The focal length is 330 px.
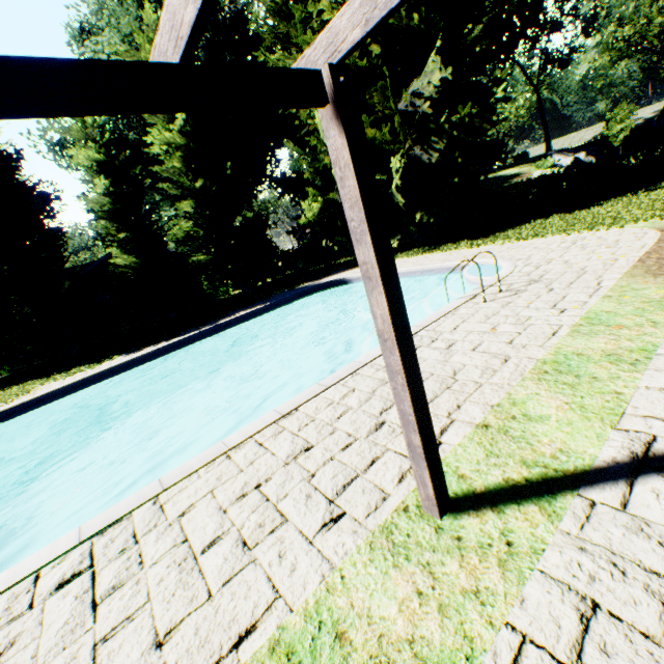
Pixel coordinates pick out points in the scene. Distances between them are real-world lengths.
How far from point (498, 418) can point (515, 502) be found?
1073 mm

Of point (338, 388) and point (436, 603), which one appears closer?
point (436, 603)

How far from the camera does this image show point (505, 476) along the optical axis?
107 inches

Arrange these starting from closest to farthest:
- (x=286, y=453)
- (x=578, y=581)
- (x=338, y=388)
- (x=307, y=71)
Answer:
(x=307, y=71), (x=578, y=581), (x=286, y=453), (x=338, y=388)

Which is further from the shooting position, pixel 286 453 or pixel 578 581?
pixel 286 453

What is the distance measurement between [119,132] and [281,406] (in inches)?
1269

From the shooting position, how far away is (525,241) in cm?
1210

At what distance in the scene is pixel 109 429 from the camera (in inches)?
472

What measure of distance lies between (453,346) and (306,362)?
8342 millimetres

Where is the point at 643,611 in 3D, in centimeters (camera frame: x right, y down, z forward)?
(160, 144, 170)

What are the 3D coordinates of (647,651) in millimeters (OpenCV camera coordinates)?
(1492, 1507, 1568)

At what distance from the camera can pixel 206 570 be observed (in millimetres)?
2691

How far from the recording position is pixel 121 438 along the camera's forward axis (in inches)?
481

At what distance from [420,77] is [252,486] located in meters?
17.8

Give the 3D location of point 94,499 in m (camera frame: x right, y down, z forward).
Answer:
(-6.42, 4.54, 8.99)

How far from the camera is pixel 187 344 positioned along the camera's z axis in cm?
1342

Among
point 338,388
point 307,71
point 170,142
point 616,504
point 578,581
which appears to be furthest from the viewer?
point 170,142

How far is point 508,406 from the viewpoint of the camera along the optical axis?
3566 mm

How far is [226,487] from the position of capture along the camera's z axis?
363 cm

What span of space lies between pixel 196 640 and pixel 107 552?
1623 millimetres

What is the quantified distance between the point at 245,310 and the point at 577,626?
49.8 feet

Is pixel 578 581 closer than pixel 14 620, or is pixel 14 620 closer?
pixel 578 581

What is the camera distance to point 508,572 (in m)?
2.06
